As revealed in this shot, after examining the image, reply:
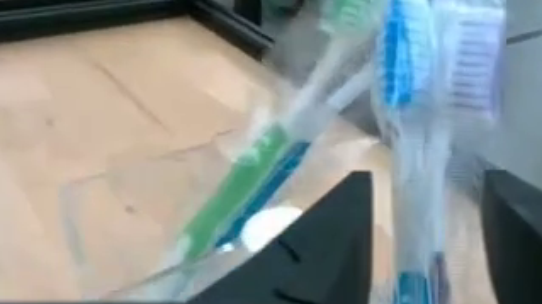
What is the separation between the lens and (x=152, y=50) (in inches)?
19.76

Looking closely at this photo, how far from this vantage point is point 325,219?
8.2 centimetres

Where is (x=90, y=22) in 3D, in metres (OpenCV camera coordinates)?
(-0.162, -0.119, 0.530)

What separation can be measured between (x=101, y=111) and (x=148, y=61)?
87mm

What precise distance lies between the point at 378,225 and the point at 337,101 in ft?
0.538

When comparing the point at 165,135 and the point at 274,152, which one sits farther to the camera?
the point at 165,135

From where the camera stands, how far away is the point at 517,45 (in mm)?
2967

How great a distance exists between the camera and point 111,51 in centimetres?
49.4

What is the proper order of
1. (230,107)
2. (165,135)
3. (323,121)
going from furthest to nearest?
(230,107), (165,135), (323,121)

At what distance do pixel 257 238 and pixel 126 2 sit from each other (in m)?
0.451

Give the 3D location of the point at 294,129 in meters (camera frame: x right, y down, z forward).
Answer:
(0.008, -0.007, 0.171)

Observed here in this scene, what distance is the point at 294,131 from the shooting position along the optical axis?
0.171 metres

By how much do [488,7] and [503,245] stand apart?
0.069 meters

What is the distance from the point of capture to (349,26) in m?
0.144

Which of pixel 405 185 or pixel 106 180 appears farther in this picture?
pixel 106 180

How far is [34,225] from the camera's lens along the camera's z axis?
309 mm

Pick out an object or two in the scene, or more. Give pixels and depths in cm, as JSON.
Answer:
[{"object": "wrapped blue toothbrush", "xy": [405, 60], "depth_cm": 13.0}]

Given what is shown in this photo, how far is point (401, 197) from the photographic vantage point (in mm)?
132
